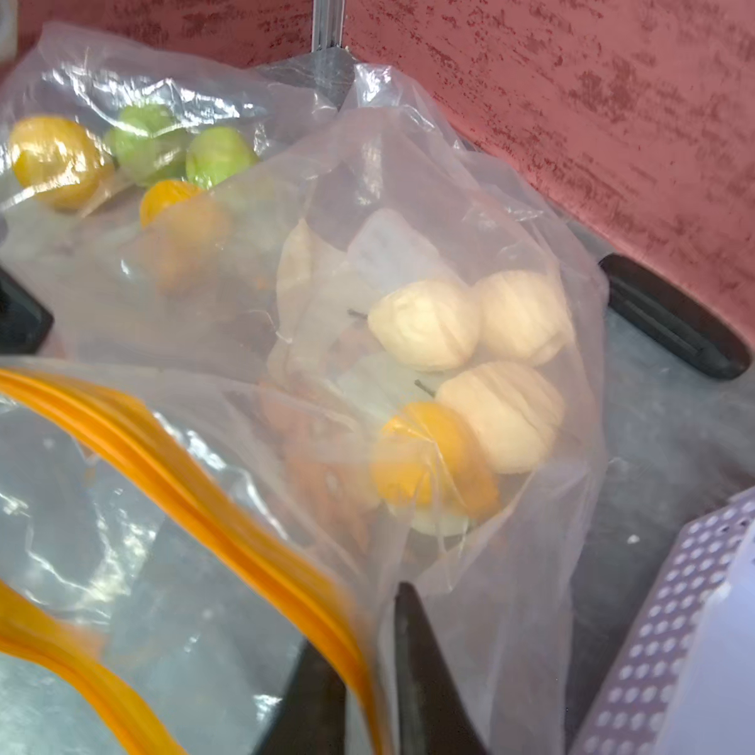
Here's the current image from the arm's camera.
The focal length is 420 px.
If a cover slid in from the right edge of the image, would the green fruit at x=219, y=150 be hidden before or after the orange fruit at x=60, y=163?
Before.
Camera's view: is leftward or rightward the way to push the green fruit at x=219, y=150 so it ends up touching the orange fruit at x=60, y=163?
Leftward.
